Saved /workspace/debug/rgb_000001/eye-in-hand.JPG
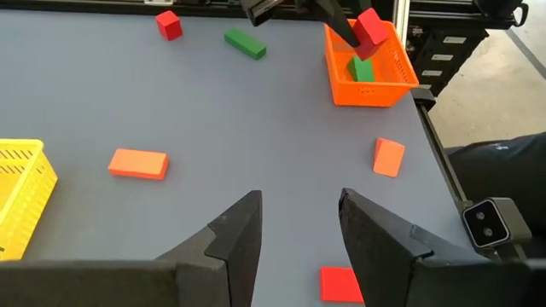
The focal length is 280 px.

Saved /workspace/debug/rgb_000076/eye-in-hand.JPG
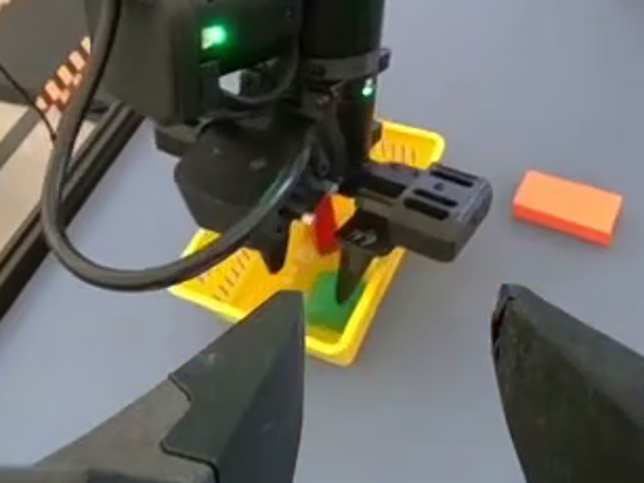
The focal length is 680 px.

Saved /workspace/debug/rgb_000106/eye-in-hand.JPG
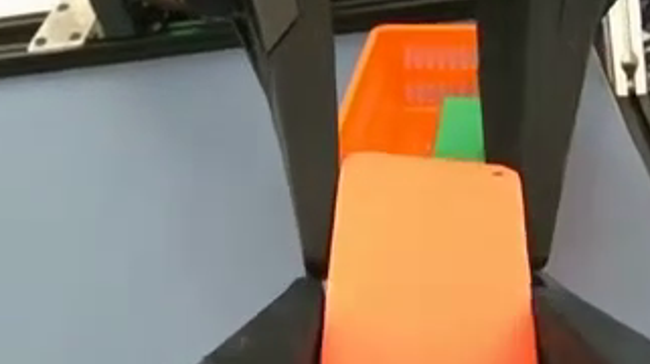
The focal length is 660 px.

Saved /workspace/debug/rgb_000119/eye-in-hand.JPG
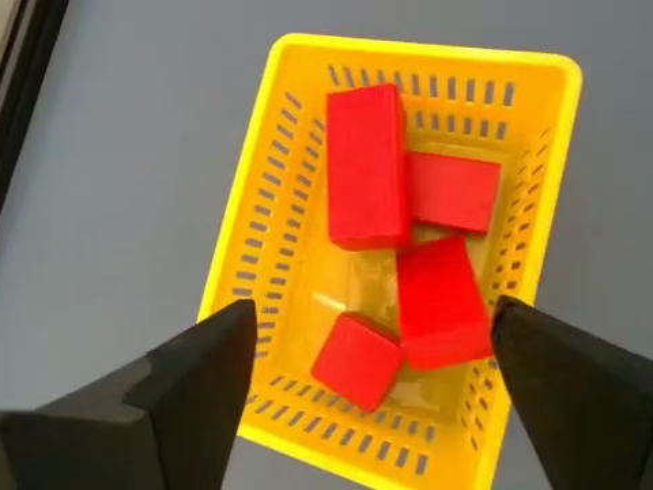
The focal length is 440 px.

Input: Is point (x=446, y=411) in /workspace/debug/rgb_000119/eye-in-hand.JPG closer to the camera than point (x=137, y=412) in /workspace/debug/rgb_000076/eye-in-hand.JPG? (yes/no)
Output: no
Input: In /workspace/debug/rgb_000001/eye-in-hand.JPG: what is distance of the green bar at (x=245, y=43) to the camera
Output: 466 millimeters
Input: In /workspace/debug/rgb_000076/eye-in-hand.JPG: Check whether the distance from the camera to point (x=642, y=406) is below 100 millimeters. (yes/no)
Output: yes
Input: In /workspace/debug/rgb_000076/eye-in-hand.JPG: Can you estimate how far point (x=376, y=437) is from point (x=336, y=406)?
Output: 30 millimeters
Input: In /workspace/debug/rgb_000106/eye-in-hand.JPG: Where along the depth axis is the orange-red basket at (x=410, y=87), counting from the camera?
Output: 430 millimeters
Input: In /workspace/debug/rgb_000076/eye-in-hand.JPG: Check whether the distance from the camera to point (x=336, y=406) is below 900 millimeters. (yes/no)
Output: yes
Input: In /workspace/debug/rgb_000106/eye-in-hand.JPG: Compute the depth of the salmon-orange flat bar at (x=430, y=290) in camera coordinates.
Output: 97 millimeters
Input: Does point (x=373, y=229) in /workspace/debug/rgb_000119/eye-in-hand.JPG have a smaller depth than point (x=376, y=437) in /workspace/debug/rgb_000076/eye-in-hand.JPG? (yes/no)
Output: yes
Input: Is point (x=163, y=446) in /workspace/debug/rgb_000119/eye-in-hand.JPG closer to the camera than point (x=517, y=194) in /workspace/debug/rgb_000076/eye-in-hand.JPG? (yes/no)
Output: yes
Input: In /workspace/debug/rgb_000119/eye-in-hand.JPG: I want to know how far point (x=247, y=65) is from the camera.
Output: 255 millimeters
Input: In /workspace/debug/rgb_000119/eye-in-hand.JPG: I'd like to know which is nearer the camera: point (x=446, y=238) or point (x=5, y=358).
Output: point (x=446, y=238)
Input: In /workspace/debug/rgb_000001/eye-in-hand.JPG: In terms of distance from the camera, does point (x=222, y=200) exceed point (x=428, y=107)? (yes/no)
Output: no
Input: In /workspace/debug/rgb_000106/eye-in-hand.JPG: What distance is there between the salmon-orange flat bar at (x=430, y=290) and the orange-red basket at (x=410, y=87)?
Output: 344 millimeters
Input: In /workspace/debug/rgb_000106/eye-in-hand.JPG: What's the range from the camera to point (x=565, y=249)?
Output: 341 millimeters
